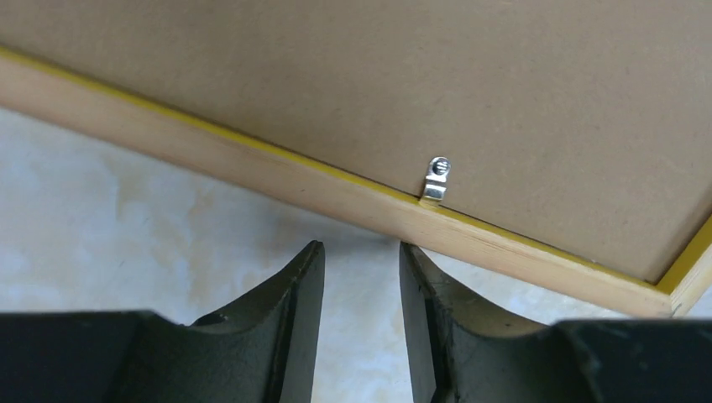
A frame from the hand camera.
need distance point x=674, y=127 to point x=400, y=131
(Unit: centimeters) I get 10.6 centimeters.
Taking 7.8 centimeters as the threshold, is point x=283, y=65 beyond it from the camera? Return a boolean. true
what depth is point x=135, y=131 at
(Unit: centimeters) About 12.6 centimeters from the camera.
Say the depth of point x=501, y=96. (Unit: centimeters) 13.3 centimeters, roughly.
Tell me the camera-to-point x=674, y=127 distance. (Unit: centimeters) Approximately 13.8 centimeters.
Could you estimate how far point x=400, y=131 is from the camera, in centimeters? Approximately 13.5 centimeters.
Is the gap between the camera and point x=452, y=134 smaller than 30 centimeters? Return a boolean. true
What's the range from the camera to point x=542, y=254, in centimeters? 15.4 centimeters, roughly.
